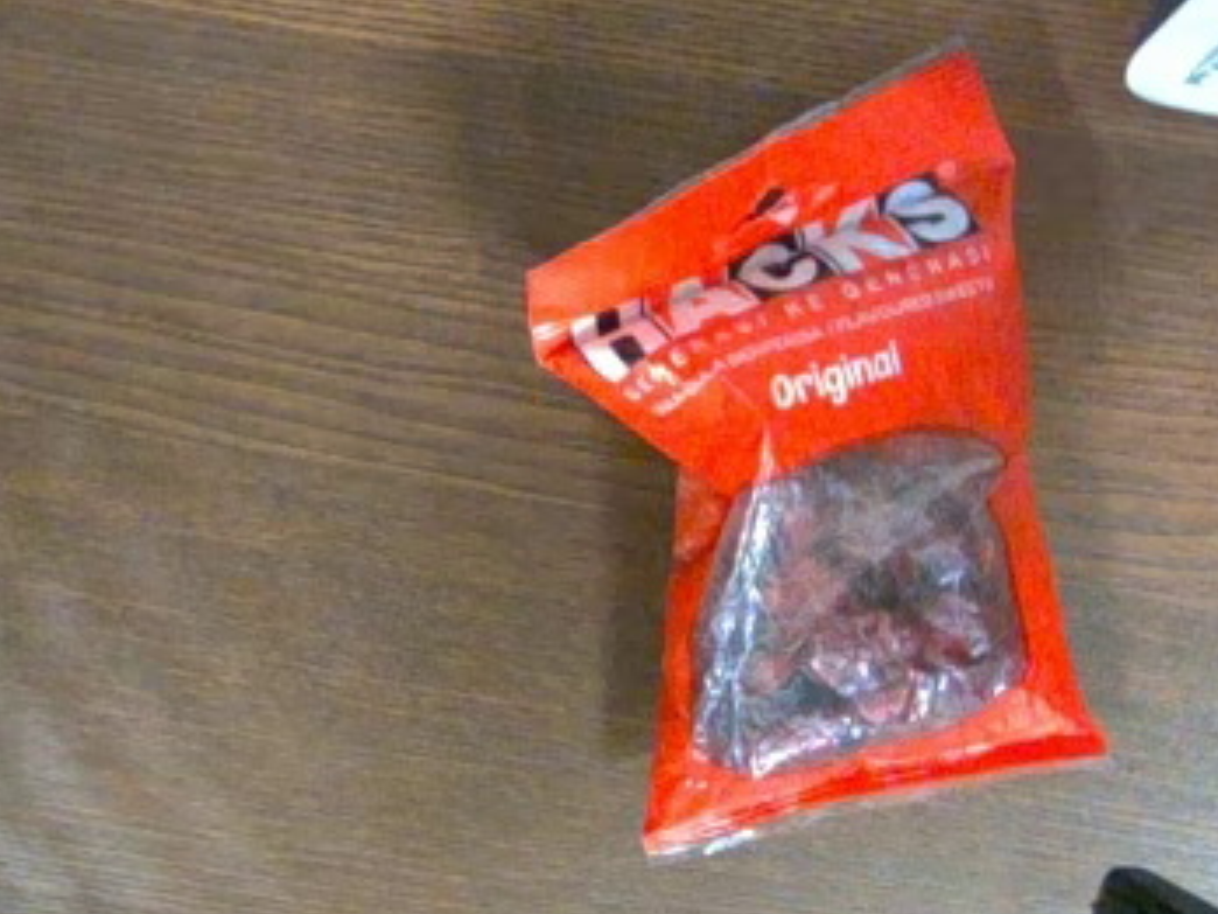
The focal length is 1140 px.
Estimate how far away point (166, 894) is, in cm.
30.4
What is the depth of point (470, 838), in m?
0.296
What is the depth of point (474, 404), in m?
0.283
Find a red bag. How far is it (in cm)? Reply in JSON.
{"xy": [785, 320], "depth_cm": 22.3}
